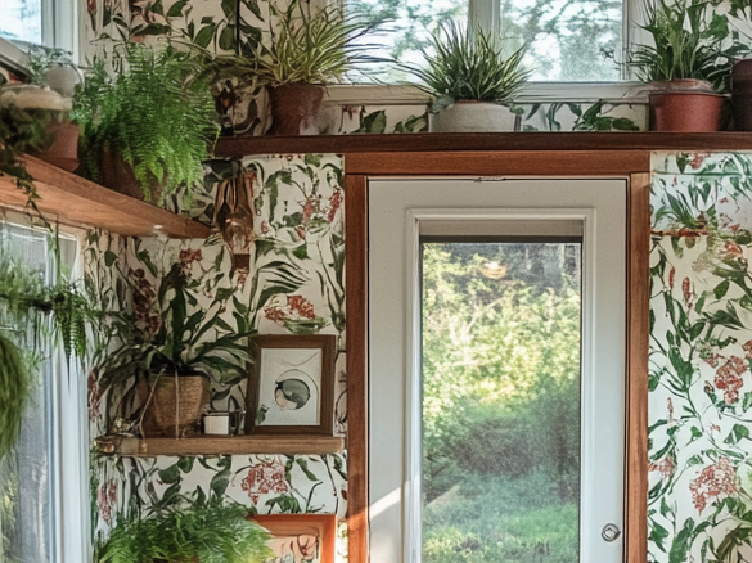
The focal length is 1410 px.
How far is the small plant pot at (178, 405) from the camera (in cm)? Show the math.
Opposite edges: (138, 393), (209, 393)
True size ≈ 21.0 cm
Apparent size = 209 − 138 = 71 px
Depth = focal length × true size ÷ apparent size = 1410 × 21.0 ÷ 71 = 417.0 cm
